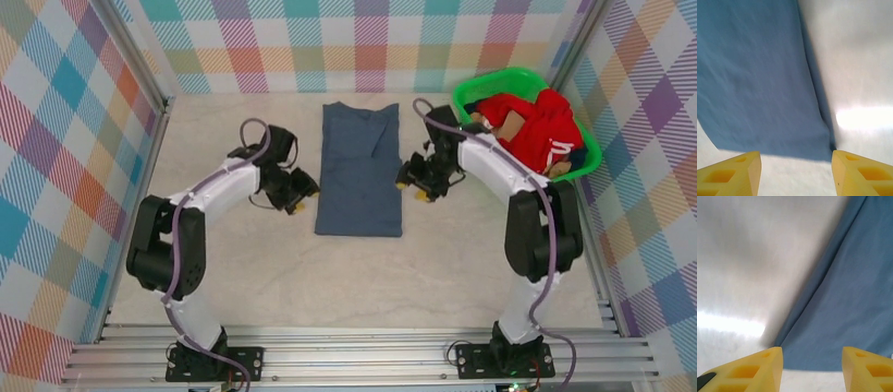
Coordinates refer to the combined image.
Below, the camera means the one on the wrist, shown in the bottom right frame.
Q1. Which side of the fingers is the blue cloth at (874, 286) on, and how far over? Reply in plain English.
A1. For the fingers to line up with the blue cloth at (874, 286), the hand should shift 0.077 m right.

